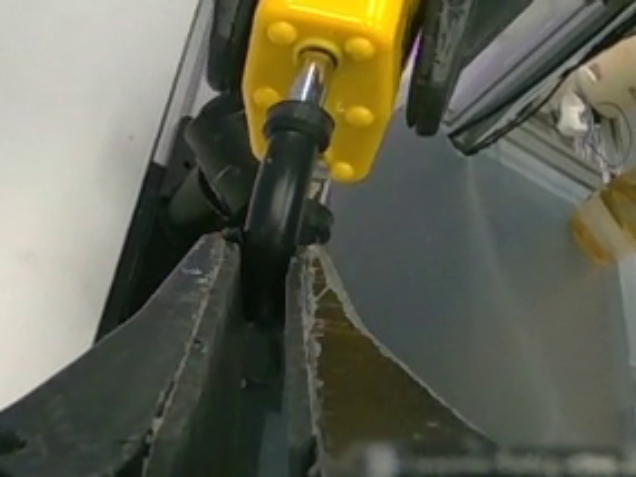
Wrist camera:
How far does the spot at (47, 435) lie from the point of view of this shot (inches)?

3.0 inches

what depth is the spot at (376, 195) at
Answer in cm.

85.5 centimetres

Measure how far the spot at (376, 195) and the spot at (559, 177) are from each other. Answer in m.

0.283 metres

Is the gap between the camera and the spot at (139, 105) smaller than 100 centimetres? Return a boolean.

true

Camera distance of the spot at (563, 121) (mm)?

1115 millimetres

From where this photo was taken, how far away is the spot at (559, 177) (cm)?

104.4 centimetres

